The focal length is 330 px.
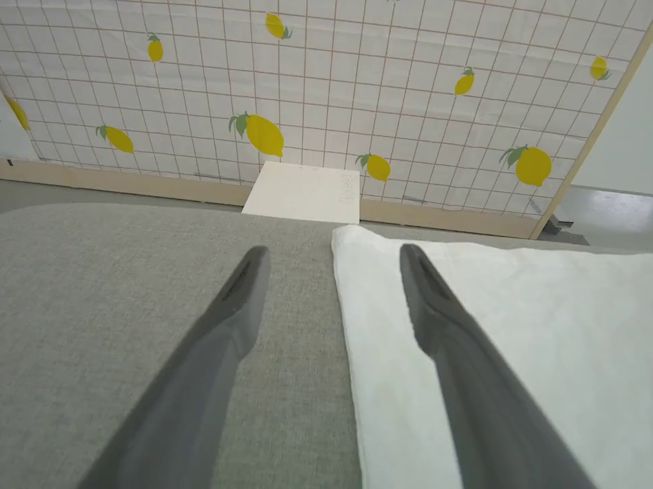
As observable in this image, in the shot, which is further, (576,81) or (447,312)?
(576,81)

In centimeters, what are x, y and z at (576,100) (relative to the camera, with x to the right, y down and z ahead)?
(48.0, -27.8, 62.7)

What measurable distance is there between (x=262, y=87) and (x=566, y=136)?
24.77 inches

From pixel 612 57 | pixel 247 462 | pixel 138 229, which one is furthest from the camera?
pixel 612 57

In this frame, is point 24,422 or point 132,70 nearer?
point 24,422

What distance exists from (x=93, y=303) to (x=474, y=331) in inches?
8.44

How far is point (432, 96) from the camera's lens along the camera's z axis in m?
0.64

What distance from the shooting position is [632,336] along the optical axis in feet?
0.68

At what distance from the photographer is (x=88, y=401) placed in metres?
0.16

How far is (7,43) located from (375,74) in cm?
73.7

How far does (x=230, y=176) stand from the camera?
803 mm

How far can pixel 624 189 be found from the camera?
37.16 inches

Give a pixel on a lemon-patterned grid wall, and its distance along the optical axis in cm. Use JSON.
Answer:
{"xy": [324, 87], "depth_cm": 64.7}

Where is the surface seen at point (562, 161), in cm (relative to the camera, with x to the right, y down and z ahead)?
(50.8, -17.8, 71.3)

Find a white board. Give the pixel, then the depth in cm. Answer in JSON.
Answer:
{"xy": [304, 194], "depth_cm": 68.3}

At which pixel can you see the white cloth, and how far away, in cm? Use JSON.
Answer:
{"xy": [535, 352], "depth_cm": 19.1}

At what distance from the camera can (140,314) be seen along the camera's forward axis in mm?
197

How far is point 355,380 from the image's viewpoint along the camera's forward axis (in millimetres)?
170

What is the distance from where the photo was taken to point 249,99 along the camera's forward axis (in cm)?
67.2

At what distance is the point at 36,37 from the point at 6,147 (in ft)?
1.08
